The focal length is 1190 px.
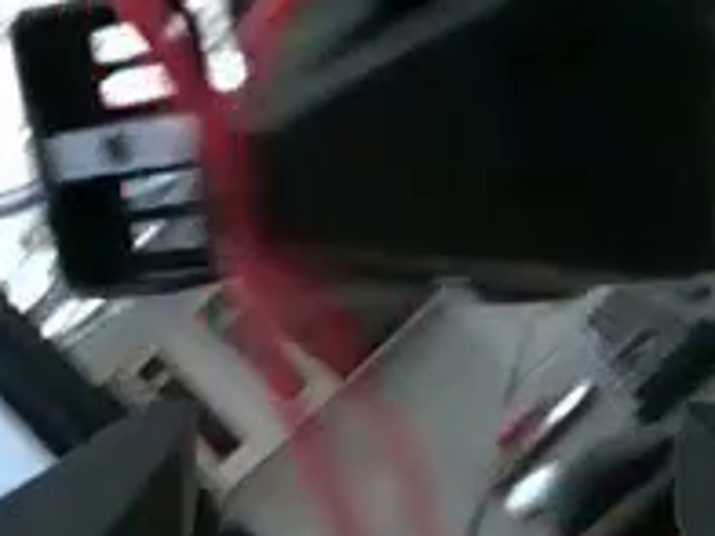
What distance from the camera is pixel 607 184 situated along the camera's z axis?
16.4cm

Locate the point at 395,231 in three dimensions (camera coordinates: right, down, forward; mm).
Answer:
(5, -5, 144)

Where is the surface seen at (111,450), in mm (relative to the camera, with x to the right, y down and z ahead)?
(-19, 14, 93)

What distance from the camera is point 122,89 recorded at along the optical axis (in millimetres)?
227

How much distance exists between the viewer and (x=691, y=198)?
0.167 m

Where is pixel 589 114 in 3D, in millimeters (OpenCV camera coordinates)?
(32, -21, 163)

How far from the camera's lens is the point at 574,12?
6.30 inches

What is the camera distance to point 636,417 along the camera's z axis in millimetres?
987

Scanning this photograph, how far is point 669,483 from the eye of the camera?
0.889m

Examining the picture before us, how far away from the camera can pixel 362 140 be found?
14.0cm

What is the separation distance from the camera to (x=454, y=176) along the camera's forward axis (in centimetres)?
15.1

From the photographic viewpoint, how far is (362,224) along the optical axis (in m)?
0.140
